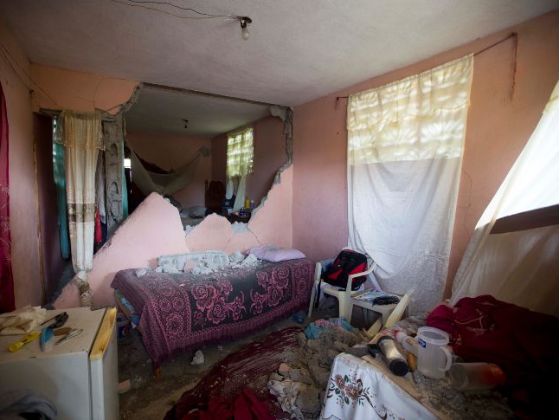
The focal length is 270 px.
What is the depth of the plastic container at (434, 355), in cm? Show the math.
Edges: (433, 327), (434, 378)
Real size ~ 21.6 cm
Size in pixels = sqrt((434 - 433)**2 + (378 - 327)**2) = 51 px
Distance = focal length * real size / size in pixels = 270 * 21.6 / 51 = 114.4 cm
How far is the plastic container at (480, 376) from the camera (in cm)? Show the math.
Edges: (449, 376), (505, 376)
Real size ~ 21.5 cm
Size in pixels = 505 - 449 = 56 px
Distance = focal length * real size / size in pixels = 270 * 21.5 / 56 = 103.7 cm
